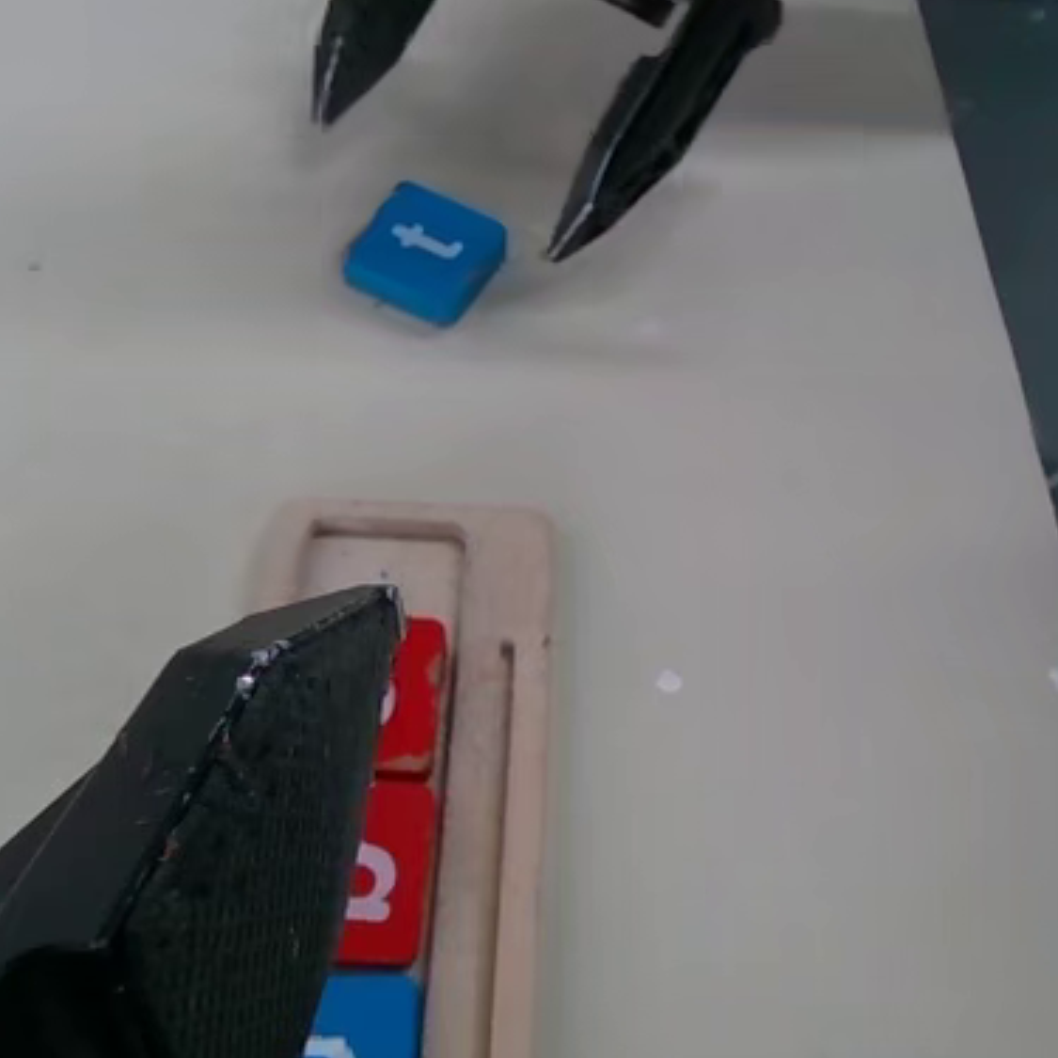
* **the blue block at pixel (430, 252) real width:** 3.1 centimeters.
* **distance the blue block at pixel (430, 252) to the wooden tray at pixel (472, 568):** 8.6 centimeters.
